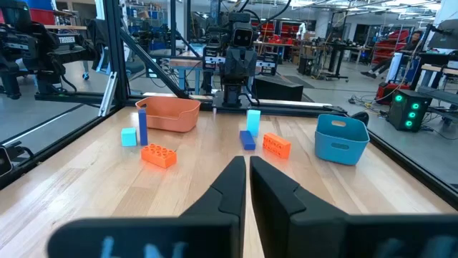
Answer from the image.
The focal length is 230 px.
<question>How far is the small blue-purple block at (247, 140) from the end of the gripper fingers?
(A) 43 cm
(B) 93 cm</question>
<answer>A</answer>
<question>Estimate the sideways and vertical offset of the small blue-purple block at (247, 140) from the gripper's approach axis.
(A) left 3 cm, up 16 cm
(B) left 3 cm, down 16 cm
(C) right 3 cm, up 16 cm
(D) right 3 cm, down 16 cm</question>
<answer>D</answer>
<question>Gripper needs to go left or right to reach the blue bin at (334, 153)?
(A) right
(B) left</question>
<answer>A</answer>
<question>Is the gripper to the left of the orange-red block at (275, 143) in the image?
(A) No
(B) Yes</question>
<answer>B</answer>
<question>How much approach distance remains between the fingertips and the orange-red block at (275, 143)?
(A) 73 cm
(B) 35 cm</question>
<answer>B</answer>
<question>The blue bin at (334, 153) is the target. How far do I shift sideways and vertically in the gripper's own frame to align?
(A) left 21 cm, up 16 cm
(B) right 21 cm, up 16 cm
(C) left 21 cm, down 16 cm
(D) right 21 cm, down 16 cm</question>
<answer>D</answer>
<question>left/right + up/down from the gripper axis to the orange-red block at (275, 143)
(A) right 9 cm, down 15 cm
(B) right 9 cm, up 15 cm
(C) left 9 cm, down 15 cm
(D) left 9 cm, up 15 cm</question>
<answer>A</answer>
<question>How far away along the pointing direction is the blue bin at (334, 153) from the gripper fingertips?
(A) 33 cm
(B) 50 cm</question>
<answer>A</answer>
